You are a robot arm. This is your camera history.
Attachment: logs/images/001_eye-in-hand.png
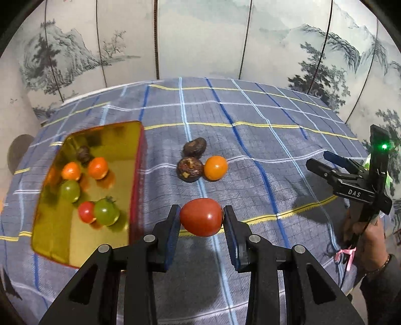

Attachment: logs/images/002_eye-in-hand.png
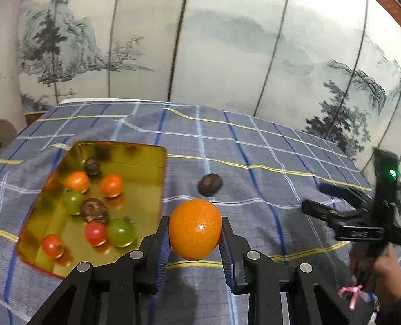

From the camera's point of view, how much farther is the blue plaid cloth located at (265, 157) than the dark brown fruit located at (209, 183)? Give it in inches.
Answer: 5.8
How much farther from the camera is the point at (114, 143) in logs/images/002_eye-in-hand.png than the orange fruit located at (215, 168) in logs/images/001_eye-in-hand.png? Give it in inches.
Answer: 2.7
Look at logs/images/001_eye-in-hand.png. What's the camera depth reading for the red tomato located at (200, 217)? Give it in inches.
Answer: 4.1
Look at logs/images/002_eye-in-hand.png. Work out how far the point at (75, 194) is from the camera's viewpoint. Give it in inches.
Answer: 7.9
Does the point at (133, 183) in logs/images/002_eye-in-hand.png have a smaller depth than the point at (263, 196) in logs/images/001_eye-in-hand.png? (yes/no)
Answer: no
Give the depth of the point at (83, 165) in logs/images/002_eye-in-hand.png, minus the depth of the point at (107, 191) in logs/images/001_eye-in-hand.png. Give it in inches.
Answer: 2.2
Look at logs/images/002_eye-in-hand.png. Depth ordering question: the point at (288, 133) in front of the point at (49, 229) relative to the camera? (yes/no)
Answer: no
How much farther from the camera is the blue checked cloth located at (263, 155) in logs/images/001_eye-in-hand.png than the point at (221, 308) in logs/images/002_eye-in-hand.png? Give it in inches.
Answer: 4.7
